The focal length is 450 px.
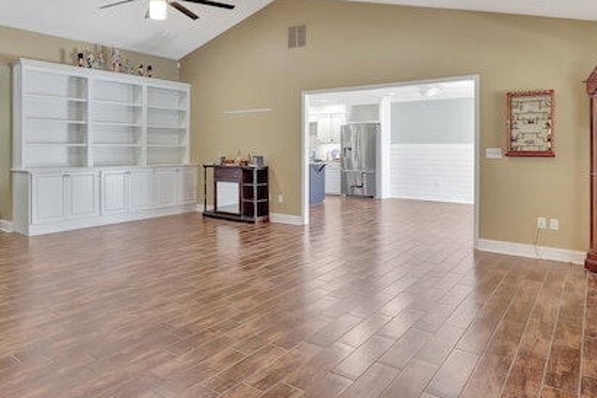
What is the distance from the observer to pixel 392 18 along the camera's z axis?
6.20 meters

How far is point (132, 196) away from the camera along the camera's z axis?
24.2ft

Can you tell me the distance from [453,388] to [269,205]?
213 inches

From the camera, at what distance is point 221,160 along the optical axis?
7.89m

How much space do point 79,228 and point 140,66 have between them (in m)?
3.15

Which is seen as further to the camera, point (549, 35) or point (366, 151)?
point (366, 151)

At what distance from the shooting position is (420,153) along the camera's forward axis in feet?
37.0

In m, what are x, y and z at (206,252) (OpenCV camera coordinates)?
(-1.10, 0.62, 5.25)

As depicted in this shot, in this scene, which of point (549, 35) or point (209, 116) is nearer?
point (549, 35)

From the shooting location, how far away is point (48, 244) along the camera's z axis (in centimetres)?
540

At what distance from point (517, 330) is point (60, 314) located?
3182 millimetres

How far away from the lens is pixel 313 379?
2472 millimetres

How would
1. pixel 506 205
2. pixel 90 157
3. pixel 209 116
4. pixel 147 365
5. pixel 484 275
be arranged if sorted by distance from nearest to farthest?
pixel 147 365
pixel 484 275
pixel 506 205
pixel 90 157
pixel 209 116

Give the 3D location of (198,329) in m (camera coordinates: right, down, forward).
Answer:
(-0.69, 0.87, 3.04)

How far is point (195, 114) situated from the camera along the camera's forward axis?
27.7 feet

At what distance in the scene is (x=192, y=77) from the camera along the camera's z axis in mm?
8353

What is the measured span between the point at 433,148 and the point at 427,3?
5.85 metres

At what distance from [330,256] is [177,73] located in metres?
5.28

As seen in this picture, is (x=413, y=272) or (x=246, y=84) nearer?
(x=413, y=272)

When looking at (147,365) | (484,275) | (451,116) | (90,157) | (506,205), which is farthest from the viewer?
(451,116)

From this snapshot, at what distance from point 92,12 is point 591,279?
681cm

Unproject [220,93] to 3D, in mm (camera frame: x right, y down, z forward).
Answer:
(-1460, -1945, 8033)

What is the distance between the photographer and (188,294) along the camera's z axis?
373 centimetres
